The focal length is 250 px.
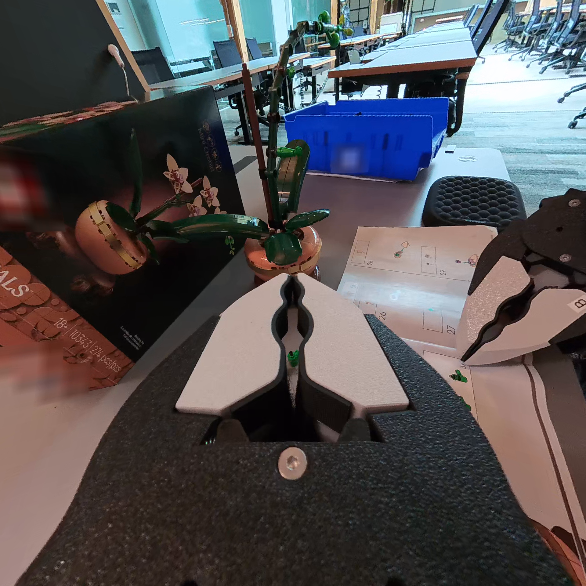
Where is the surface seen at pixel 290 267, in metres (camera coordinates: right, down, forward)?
(-0.002, -0.024, 0.235)

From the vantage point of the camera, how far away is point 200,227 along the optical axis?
0.725 feet

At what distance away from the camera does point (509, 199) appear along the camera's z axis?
36.1 cm

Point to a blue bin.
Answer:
[364,139]

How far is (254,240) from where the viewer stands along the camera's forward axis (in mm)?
256

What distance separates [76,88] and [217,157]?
149mm

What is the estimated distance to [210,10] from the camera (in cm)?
420.9

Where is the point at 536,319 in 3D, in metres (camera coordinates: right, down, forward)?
(0.180, 0.020, 0.182)

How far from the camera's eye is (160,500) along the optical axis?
1.77 inches

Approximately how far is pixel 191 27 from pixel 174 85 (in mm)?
3655

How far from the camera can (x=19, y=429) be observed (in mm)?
215

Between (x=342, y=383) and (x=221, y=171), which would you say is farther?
(x=221, y=171)

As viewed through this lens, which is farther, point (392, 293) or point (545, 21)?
point (545, 21)

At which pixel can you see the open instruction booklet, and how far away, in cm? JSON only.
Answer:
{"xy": [409, 279], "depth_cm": 29.6}

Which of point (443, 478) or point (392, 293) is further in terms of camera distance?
point (392, 293)

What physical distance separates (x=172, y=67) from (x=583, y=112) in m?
5.655

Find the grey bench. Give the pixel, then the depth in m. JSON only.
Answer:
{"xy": [364, 196], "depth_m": 0.459}

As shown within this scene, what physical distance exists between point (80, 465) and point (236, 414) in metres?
0.221

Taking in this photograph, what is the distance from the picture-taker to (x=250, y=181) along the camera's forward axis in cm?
56.9

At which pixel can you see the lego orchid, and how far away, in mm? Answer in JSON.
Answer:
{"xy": [279, 247], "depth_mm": 215}

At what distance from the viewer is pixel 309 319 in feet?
0.311
